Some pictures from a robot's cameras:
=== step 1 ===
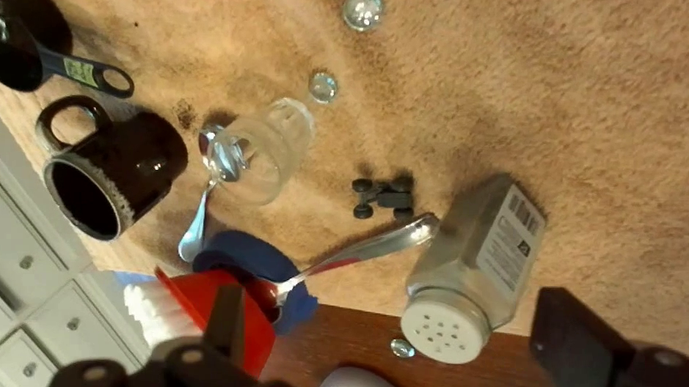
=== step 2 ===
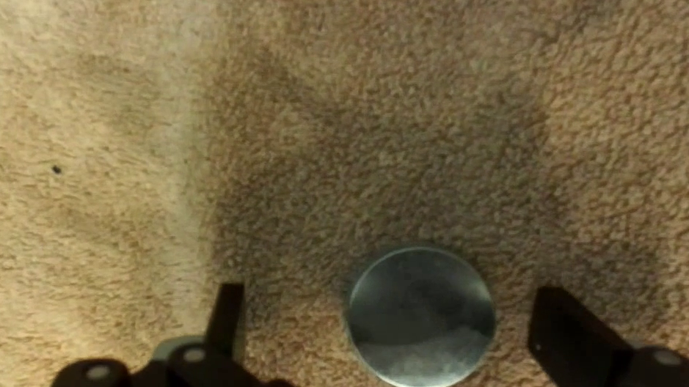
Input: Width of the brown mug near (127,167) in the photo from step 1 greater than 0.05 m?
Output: yep
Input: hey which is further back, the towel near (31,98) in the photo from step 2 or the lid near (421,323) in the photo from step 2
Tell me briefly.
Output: The towel.
